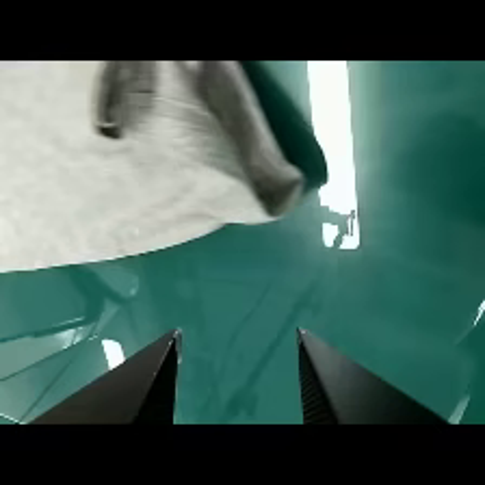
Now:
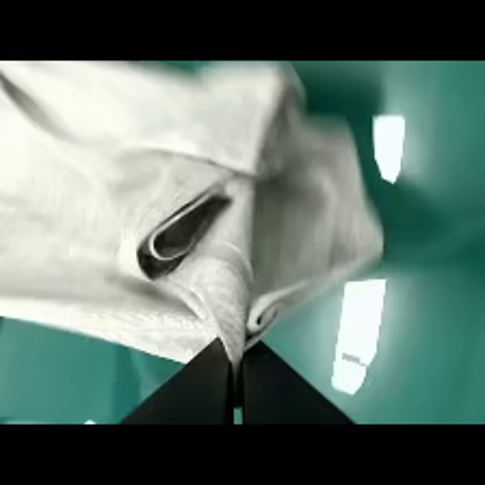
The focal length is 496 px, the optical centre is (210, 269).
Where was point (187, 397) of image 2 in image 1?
on the gripper
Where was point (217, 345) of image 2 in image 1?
on the gripper
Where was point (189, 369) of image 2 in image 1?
on the gripper
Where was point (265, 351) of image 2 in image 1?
on the gripper
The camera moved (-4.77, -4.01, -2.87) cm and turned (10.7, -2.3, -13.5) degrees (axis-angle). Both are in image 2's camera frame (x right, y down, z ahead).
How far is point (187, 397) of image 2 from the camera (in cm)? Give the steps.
In image 1: it moves with the camera, so can't triangulate
Depth by eye ≈ 11.6 cm
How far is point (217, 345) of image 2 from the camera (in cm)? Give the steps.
In image 1: it moves with the camera, so can't triangulate
Depth by eye ≈ 15.0 cm
